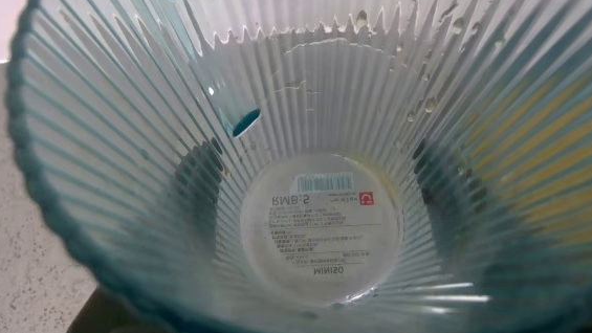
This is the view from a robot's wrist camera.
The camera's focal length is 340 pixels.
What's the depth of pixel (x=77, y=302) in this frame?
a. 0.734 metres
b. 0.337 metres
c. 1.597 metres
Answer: b.
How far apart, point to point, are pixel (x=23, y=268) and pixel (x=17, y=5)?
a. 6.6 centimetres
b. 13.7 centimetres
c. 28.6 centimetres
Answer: c.
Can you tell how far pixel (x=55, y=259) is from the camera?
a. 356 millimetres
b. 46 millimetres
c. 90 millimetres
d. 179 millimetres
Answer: a.
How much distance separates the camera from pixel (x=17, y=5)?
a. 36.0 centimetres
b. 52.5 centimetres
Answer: a.
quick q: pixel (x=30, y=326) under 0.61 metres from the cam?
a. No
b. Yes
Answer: b.
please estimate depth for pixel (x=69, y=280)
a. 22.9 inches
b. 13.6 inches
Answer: b.
